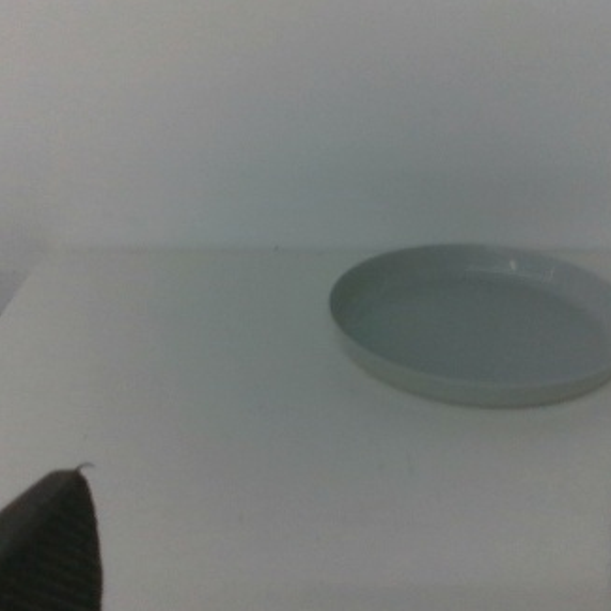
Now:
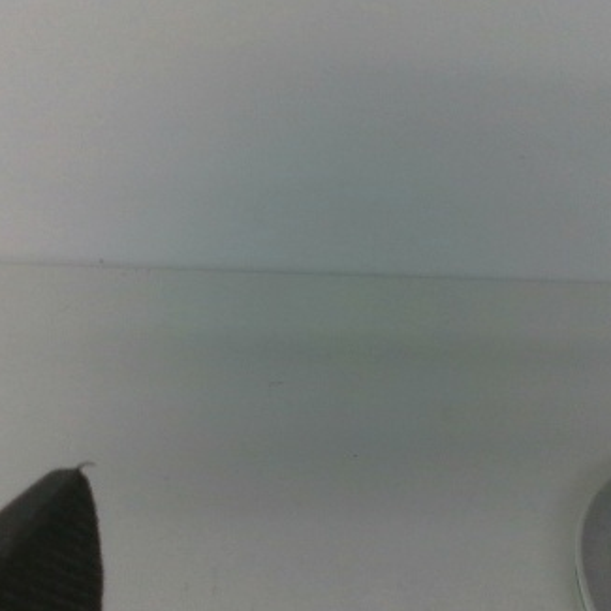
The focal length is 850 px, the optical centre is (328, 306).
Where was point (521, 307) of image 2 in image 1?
out of view
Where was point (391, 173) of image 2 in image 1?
[561, 121]
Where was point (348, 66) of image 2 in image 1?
[511, 7]
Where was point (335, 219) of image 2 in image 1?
[505, 176]
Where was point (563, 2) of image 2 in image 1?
out of view
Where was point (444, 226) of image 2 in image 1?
out of view
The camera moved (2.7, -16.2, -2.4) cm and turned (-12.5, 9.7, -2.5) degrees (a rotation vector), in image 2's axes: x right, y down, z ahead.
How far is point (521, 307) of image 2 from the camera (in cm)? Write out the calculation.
Same point in image 1: out of view, so can't triangulate
Depth ≈ 66.9 cm
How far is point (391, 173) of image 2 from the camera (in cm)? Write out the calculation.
Same point in image 1: (561, 121)
Lens distortion: small
Corrected for the turn = (561, 121) rotated by (12.5, -9.7, 2.5) degrees = (435, -69)
Shift in y = -69 - 173 = -242 px
Pixels from centre = -69 - 306 = -375 px
Depth = (focal length * move down - pixels from centre * move ahead) / shift = (850 * (-16.2) - (-375) * (-2.4)) / (-242) = (-13770 - 900) / (-242) = -14670 / (-242) = 60.6 cm
